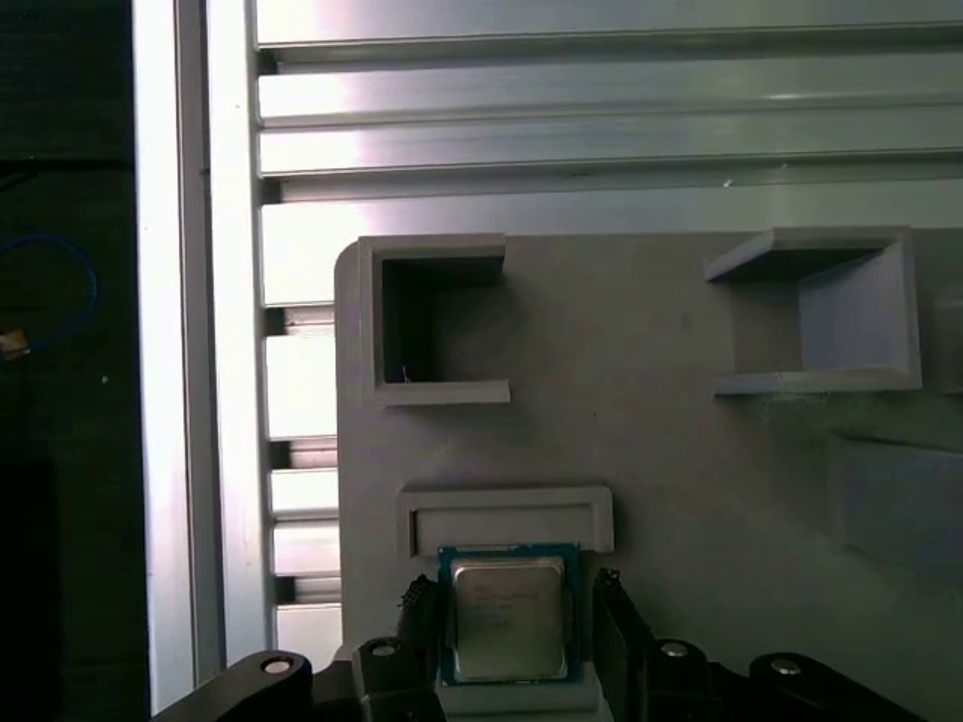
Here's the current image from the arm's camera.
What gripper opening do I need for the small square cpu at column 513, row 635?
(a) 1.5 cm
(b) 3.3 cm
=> (b) 3.3 cm
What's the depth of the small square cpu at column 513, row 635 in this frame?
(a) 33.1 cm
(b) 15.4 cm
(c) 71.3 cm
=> (b) 15.4 cm
